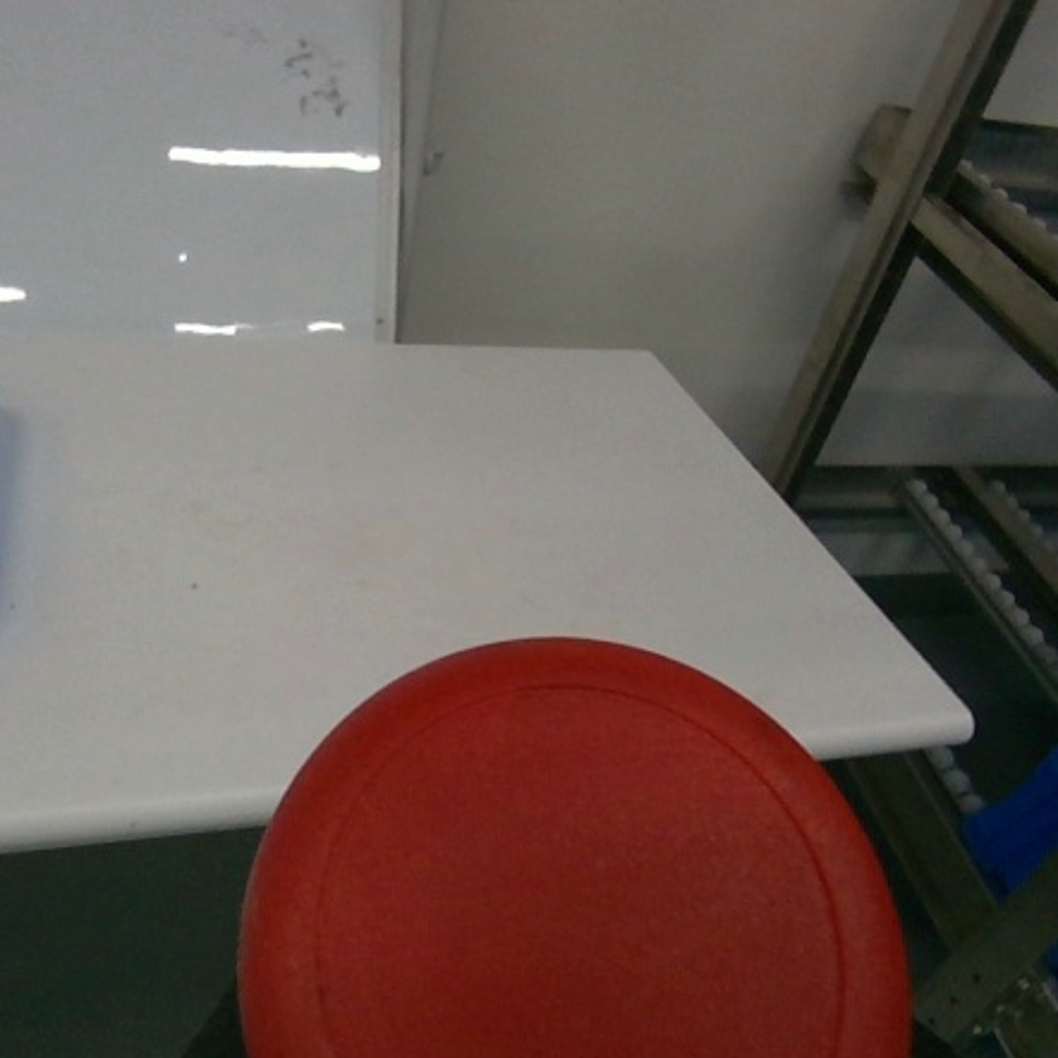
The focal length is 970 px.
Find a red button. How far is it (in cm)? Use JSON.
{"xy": [573, 898], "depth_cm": 6.7}
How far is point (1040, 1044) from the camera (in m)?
1.047
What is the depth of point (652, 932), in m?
0.056
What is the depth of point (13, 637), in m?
0.520
